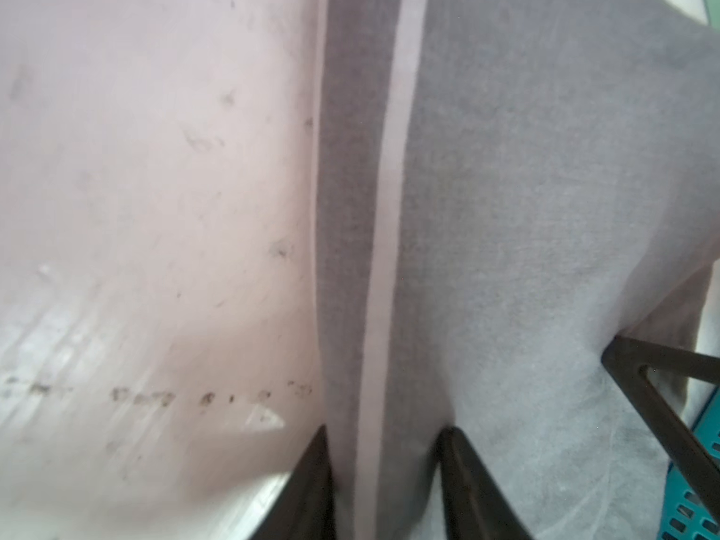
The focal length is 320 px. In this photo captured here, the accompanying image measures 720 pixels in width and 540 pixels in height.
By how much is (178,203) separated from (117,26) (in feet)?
0.103

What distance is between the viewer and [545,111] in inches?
2.91

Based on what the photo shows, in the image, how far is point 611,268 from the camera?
0.332ft

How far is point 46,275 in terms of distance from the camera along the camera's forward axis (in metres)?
0.067

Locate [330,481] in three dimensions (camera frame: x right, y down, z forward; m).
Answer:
(-0.007, 0.049, 0.080)

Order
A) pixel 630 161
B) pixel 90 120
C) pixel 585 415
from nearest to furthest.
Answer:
pixel 90 120 → pixel 630 161 → pixel 585 415

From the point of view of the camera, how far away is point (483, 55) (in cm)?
6.5

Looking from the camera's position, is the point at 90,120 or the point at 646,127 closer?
the point at 90,120

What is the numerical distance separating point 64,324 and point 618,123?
0.148 meters

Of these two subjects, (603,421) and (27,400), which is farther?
(603,421)

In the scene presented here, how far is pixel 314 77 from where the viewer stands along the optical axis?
0.077 m

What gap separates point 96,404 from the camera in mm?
75

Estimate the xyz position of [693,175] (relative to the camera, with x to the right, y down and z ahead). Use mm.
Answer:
(134, -36, 114)

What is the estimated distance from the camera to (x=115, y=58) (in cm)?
6.5

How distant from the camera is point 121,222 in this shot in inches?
2.76

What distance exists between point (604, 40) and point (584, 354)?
9.6cm

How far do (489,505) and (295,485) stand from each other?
0.042m

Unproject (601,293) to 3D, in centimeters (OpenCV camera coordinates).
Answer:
(8.5, 0.8, 10.3)

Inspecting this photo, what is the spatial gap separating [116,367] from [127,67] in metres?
0.058

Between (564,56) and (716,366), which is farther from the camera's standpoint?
(716,366)

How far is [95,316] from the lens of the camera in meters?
0.072

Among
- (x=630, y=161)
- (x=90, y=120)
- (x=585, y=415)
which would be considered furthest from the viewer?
(x=585, y=415)

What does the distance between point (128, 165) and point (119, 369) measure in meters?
0.042
